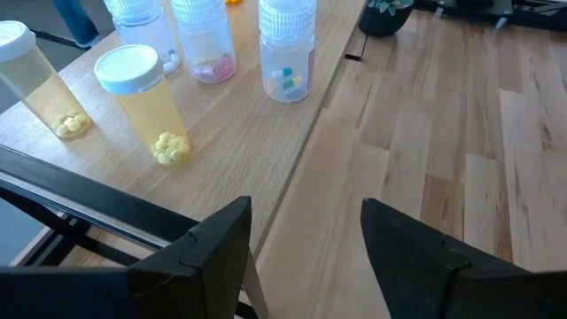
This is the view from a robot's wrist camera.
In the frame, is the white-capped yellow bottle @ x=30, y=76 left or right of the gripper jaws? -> left
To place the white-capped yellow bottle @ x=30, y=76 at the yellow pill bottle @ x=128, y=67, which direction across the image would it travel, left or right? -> right
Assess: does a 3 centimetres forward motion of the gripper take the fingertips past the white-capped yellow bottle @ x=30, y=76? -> no
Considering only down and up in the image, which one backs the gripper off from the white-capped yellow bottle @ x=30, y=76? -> down
